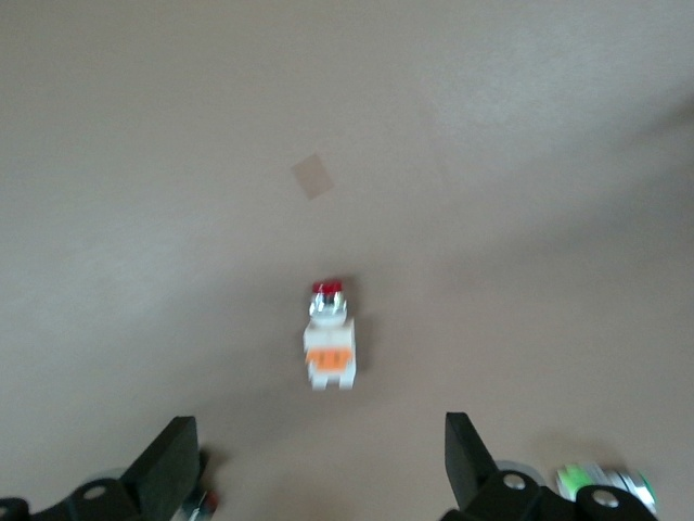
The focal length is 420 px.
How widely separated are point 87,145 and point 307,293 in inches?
8.35

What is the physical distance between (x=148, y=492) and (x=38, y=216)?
0.326 metres

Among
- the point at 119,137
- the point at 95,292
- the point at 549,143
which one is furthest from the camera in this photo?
the point at 95,292

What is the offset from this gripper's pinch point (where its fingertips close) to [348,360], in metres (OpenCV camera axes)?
(0.009, 0.011, 0.157)

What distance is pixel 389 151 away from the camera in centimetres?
31.8

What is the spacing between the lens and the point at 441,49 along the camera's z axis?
0.303 meters

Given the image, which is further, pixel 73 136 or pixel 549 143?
pixel 73 136

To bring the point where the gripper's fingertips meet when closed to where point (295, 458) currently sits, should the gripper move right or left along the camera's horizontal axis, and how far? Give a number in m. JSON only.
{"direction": "left", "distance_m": 0.038}

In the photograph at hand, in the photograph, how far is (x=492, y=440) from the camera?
1.155 feet

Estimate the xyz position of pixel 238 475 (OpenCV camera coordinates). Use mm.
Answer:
(-101, 189, 376)

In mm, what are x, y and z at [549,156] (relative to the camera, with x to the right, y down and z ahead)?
(148, -80, 310)

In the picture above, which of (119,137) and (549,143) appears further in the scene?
(119,137)

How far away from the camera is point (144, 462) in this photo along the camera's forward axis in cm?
11.7

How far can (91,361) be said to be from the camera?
0.366 metres

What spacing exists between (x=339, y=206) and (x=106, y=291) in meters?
0.211

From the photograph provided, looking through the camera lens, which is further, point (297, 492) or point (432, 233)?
point (297, 492)

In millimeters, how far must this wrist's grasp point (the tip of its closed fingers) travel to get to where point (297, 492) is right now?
256

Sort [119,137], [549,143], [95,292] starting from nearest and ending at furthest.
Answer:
1. [549,143]
2. [119,137]
3. [95,292]

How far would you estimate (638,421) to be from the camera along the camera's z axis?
340 mm

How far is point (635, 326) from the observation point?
327 mm

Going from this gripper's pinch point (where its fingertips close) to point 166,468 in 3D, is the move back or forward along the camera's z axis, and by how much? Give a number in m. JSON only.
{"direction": "back", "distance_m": 0.040}

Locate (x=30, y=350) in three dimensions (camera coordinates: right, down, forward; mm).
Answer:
(-283, 75, 368)

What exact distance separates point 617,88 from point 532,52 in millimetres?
66

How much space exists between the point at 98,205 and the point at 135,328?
10.6cm

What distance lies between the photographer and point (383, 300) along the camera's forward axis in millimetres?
338

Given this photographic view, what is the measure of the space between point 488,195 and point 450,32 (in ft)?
0.397

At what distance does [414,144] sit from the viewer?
316 millimetres
